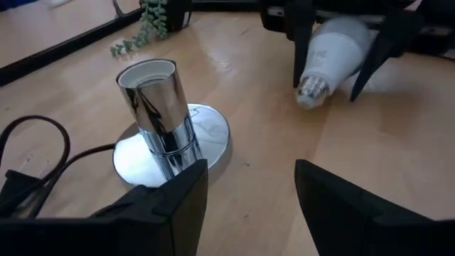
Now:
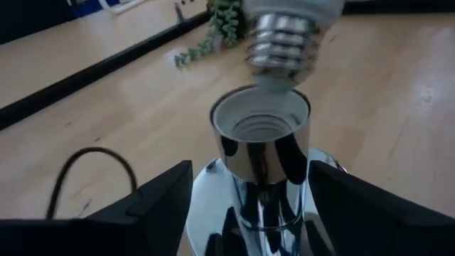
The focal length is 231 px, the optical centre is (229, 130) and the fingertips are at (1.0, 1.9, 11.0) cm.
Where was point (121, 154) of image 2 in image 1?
[59, 123]
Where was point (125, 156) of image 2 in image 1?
[63, 125]
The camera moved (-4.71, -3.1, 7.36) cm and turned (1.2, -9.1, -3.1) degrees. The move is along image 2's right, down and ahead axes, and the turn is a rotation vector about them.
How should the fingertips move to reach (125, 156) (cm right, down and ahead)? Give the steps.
In image 1: (63, 125)
Lens distortion: small
Without the rotation = (63, 125) rotated by (-1.2, 9.1, 3.1) degrees = (114, 123)
Disparity in y = 123 - 156 = -33 px
Pixels from centre = 123 - 130 = -7 px
Depth = (focal length * move down - pixels from centre * move ahead) / disparity = (231 * (-3.1) - (-7) * 7.36) / (-33) = (-716.1 - (-51.52)) / (-33) = -664.58 / (-33) = 20.1 cm
Right of the camera = (x - centre x) * depth / focal length = (125 - 229) * 20.1 / 231 = -9.0 cm
Down from the camera = (y - centre y) * depth / focal length = (156 - 130) * 20.1 / 231 = 2.3 cm
Offset = (right, down, depth) - fingertips = (-9.0, 2.3, 20.1) - (1.0, 1.9, 11.0) = (-10.0, 0.4, 9.1) cm
Between the fingers? no
